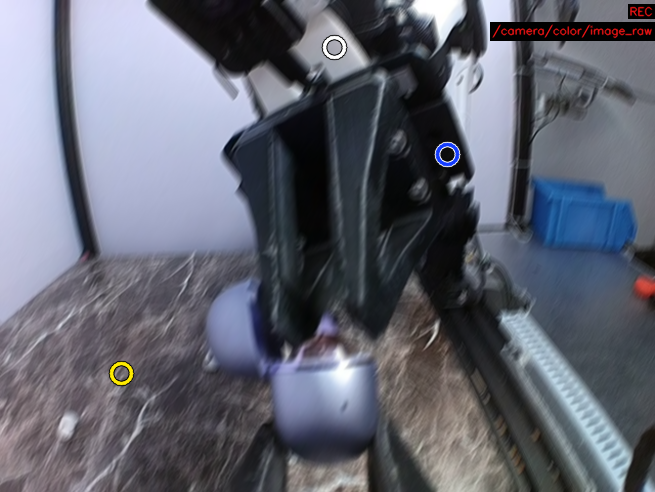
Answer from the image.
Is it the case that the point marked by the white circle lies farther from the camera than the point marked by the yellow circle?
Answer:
No.
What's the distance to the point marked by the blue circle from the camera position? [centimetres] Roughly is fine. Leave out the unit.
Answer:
14
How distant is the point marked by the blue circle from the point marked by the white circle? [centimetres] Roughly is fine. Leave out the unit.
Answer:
6
